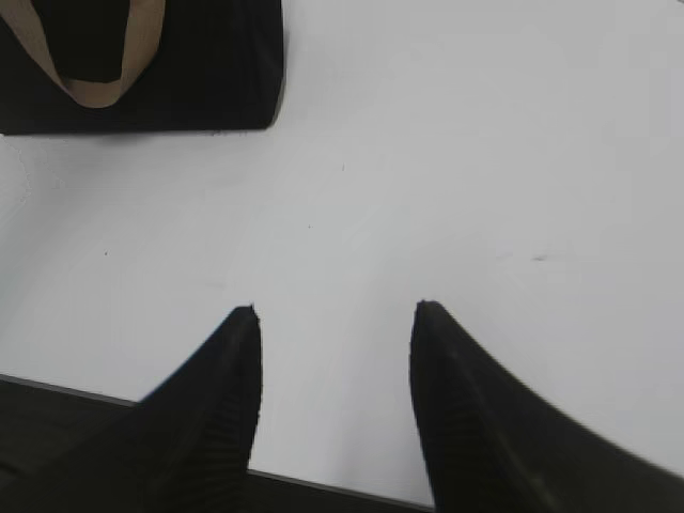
What's the camera's distance to pixel (610, 409)? [m] Leave out the unit.
=> 0.328
How far off is pixel (345, 456) from whoever took this picture? [m] Leave out the unit.
=> 0.311
Where along the depth axis is pixel (462, 40), counting from the camera? [m] Leave out the unit.
=> 0.534
quick check: pixel (581, 390) or pixel (636, 28) closer to cam?
=> pixel (581, 390)
Now find how far pixel (462, 40) is from pixel (297, 381). [m] Leave out the unit.
=> 0.383
Please tell me the depth of pixel (297, 381) as seen from the camera. [m] Leave out the unit.
=> 0.336
Estimate how far from the lens pixel (650, 348) is. [m] Leave out the unit.
=> 0.350
